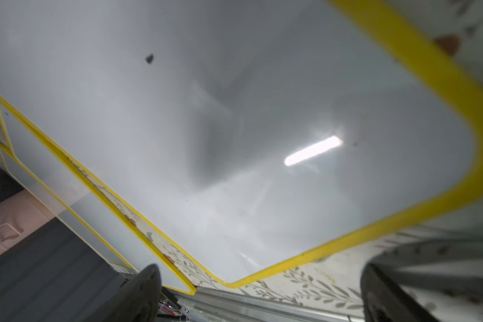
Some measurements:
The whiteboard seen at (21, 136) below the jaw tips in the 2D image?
no

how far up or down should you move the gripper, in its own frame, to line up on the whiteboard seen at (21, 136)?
up 0.004 m

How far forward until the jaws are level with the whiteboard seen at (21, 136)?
0.165 m

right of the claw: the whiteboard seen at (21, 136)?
no

